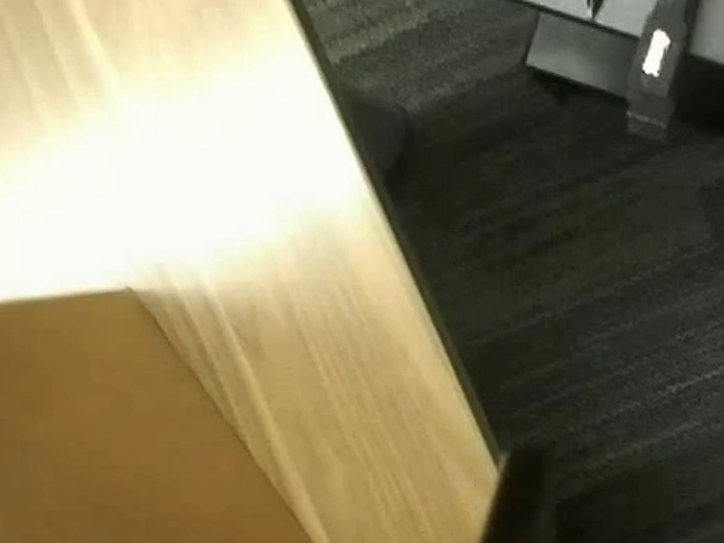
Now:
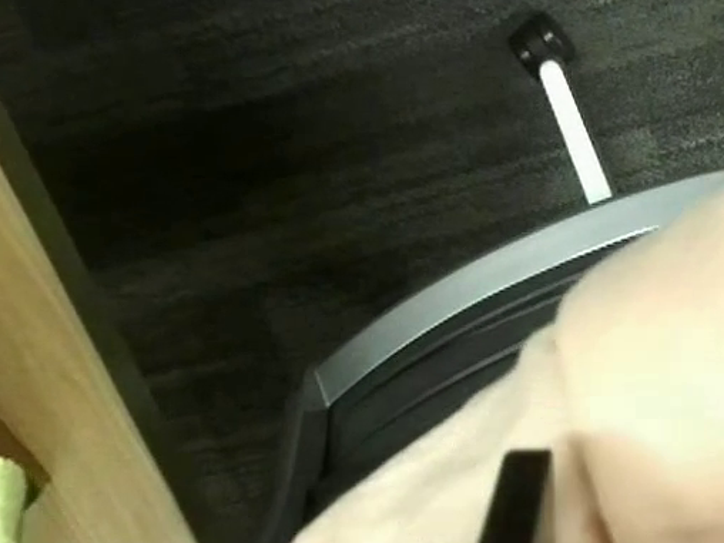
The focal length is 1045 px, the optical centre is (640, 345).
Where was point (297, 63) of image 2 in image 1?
[587, 468]
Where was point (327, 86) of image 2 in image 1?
[614, 485]
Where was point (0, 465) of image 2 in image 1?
out of view
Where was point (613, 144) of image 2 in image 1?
out of view
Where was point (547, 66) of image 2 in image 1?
out of view
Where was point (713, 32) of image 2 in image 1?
out of view
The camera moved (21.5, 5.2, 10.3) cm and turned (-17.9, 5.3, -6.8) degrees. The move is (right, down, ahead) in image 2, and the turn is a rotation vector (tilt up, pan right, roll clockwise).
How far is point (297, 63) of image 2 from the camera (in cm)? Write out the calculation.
In image 1: (587, 468)
Lens distortion: small
Corrected for the turn = (587, 468) rotated by (17.9, -5.3, 6.8) degrees = (493, 125)
Shift in x = 493 - 297 = 196 px
Pixels from centre = 493 - 640 = -147 px
Depth = (focal length × move right - pixels from centre × move ahead) / shift = (1045 × 21.5 - (-147) × 10.3) / 196 = (22467.5 - (-1514.1)) / 196 = 23981.6 / 196 = 122.4 cm
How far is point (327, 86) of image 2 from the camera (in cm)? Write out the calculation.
In image 1: (614, 485)
Lens distortion: small
Corrected for the turn = (614, 485) rotated by (17.9, -5.3, 6.8) degrees = (519, 146)
Shift in x = 519 - 327 = 192 px
Pixels from centre = 519 - 640 = -121 px
Depth = (focal length × move right - pixels from centre × move ahead) / shift = (1045 × 21.5 - (-121) × 10.3) / 192 = (22467.5 - (-1246.3)) / 192 = 23713.8 / 192 = 123.5 cm
